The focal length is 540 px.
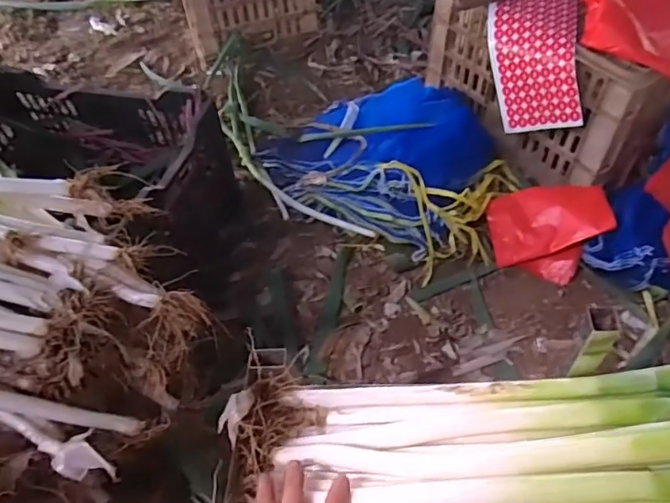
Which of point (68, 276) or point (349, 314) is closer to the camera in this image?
point (68, 276)

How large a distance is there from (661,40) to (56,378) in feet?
3.509

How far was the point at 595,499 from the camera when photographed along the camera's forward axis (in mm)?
429

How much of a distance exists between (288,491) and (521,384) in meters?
0.253

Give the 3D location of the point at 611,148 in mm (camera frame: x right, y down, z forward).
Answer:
(518, -192, 993)

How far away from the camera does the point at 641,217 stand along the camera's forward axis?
3.009 ft

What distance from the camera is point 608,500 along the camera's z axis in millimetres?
427

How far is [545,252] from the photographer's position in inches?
39.10

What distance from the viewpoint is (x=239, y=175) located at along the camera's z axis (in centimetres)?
117.7

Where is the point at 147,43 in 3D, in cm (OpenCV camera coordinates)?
(-51.6, -57.4, 153.0)

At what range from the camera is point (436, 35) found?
118.1 centimetres

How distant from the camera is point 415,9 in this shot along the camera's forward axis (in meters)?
1.543

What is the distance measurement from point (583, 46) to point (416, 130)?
1.130 ft

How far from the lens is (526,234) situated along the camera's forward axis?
1.006 metres

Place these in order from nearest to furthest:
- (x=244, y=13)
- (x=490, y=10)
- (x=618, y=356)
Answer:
1. (x=618, y=356)
2. (x=490, y=10)
3. (x=244, y=13)

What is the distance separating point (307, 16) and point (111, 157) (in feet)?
2.166

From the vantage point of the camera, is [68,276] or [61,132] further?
[61,132]

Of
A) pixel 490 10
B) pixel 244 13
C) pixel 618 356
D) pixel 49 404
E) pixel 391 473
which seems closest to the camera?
pixel 391 473

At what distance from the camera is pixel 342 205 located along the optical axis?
3.578 feet

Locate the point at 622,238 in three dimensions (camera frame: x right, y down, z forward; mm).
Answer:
(506, -23, 933)

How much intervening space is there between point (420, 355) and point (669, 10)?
0.773 meters

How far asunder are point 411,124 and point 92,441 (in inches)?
32.62

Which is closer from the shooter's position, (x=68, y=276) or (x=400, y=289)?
(x=68, y=276)
